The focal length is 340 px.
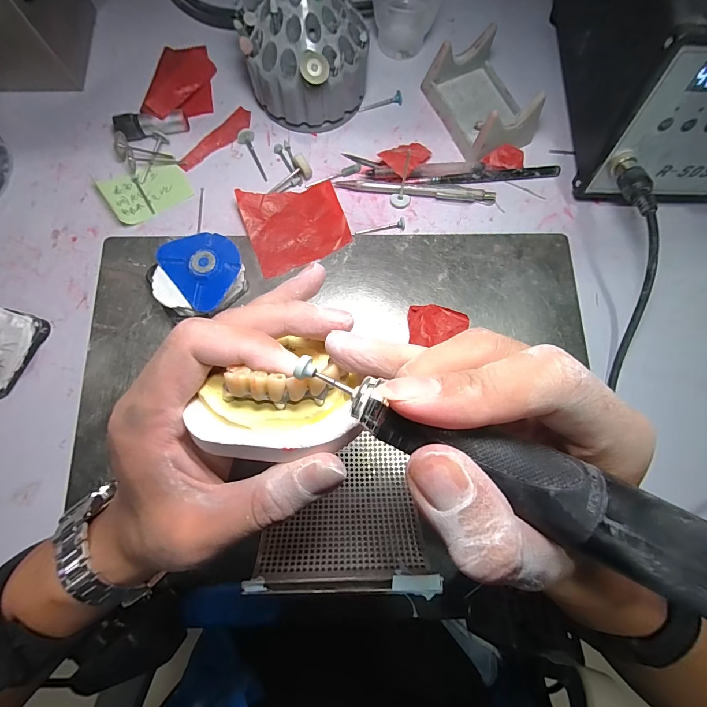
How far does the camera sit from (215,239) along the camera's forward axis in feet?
0.86

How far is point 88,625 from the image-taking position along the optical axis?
0.611 ft

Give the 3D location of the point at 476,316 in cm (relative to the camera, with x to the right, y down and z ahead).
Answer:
(10.1, -3.1, 28.0)

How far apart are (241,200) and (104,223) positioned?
122 millimetres

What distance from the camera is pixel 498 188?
0.30 m

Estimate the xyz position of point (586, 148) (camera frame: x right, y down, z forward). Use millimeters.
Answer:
(200, -176, 292)

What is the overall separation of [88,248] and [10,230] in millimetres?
69

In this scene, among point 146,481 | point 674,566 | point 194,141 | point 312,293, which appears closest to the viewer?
point 674,566

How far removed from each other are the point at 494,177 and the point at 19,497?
0.45 metres

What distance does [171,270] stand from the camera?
0.840 ft

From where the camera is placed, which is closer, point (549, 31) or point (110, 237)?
point (110, 237)

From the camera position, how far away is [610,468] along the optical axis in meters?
0.10

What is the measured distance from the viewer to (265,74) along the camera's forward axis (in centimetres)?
27.2

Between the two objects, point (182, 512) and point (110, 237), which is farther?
point (110, 237)

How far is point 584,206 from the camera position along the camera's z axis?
304mm

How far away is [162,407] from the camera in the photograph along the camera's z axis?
123mm

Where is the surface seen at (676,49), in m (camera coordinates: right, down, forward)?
(0.198, -0.187, 0.209)

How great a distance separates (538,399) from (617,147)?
0.28 metres

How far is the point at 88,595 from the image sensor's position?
0.16m

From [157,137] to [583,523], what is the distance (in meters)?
0.40

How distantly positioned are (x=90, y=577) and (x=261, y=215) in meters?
0.26

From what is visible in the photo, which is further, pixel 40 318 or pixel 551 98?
pixel 551 98

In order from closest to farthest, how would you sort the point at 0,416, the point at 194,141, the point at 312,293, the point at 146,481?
the point at 146,481 < the point at 312,293 < the point at 0,416 < the point at 194,141
